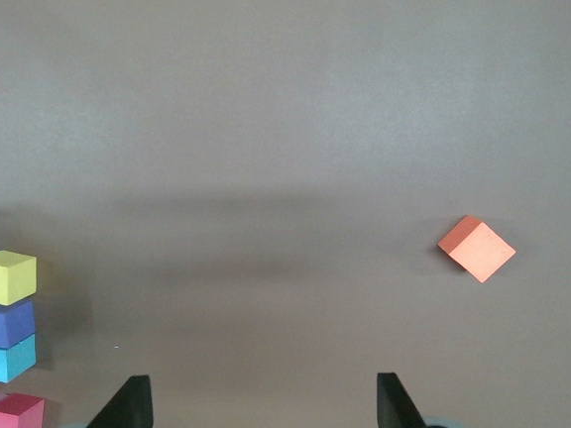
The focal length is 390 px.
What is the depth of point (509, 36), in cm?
49.0
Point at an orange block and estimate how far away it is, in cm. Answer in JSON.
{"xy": [472, 243], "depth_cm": 50.3}
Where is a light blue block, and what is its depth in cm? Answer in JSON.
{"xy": [1, 366], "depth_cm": 60.6}
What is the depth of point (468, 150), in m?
0.526
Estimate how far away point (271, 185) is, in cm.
56.6
